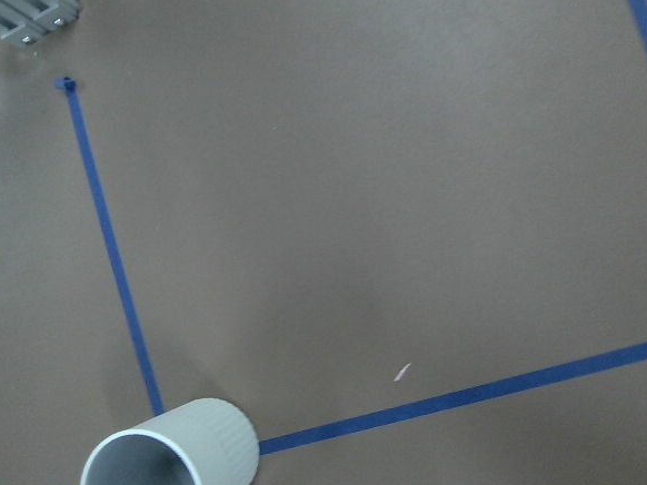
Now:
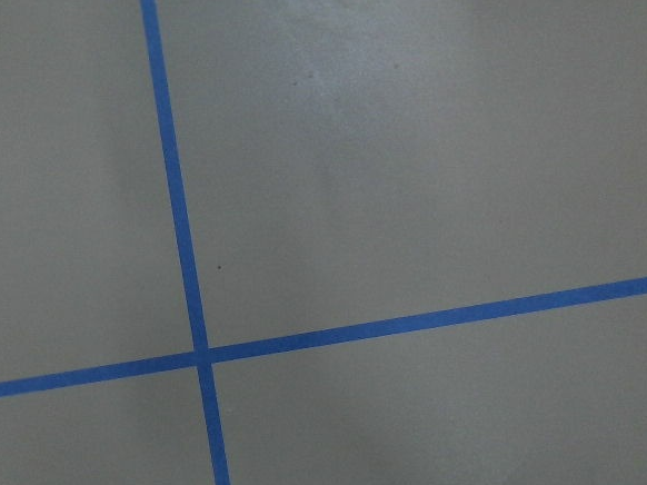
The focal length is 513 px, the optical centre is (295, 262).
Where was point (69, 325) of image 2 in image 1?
[561, 314]
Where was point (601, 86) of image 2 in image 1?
out of view
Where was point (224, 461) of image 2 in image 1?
out of view
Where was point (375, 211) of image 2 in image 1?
out of view
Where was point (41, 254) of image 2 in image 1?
[515, 243]
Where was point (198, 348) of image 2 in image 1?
out of view
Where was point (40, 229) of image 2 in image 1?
[509, 218]
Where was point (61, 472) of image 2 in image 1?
[576, 474]
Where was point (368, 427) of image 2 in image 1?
out of view
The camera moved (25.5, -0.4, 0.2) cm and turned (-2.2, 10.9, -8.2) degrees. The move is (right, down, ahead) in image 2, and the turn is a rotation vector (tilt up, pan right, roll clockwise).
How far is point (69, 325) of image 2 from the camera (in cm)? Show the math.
Same point in image 1: (561, 314)
Lens distortion: small
With the camera's turn undone = (561, 314) rotated by (2.2, -10.9, 8.2) degrees = (439, 319)
Parallax in x = 439 - 69 = 370 px
Pixels from centre = 439 - 295 = 144 px
Depth = (focal length · move right - pixels from centre · move ahead) / parallax = (513 · 25.5 - 144 · 0.2) / 370 = (13081.5 - 28.8) / 370 = 13052.7 / 370 = 35.3 cm
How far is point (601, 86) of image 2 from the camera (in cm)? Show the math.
Same point in image 1: out of view, so can't triangulate
Depth ≈ 32.3 cm
